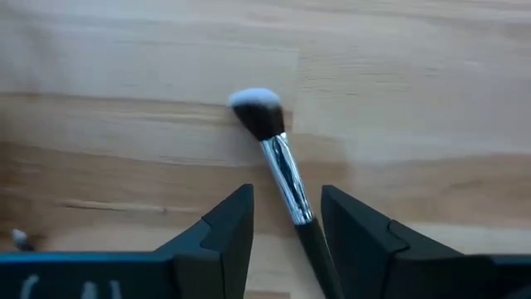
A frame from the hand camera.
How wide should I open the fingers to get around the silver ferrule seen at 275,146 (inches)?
I'd estimate 0.5 in.
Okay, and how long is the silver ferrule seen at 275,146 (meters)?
It's about 0.046 m long.
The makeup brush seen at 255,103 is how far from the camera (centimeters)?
Its depth is about 12.8 cm.
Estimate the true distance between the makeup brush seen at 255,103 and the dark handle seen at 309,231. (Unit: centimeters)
Approximately 7.0 cm.
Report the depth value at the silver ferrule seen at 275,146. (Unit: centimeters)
It's 13.1 cm away.
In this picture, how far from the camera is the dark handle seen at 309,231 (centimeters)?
13.7 cm, roughly.
